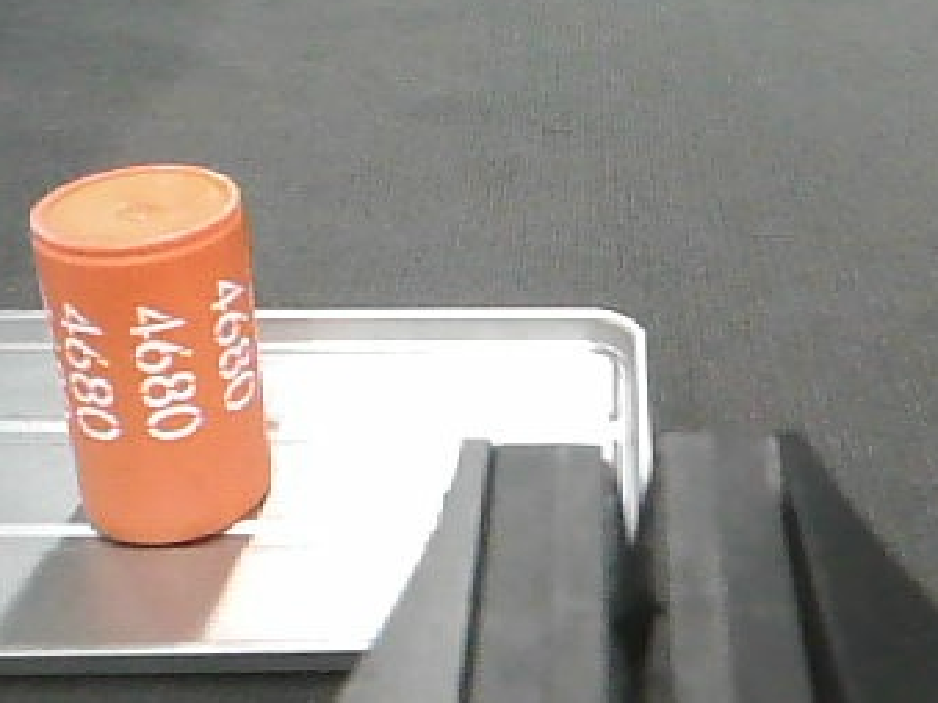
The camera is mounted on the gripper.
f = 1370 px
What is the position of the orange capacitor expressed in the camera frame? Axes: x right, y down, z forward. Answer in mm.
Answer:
(-103, 19, 299)
